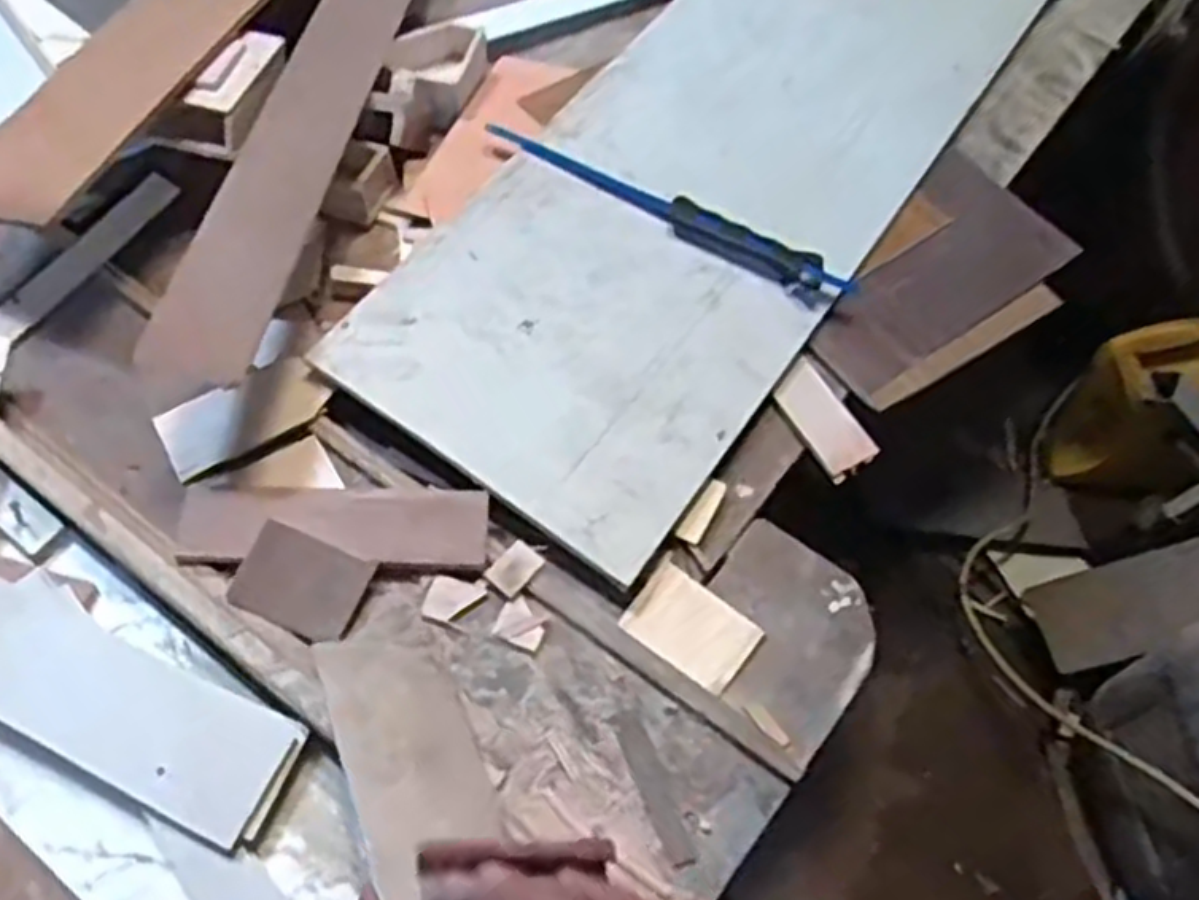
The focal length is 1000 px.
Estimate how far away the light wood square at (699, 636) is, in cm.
61.5
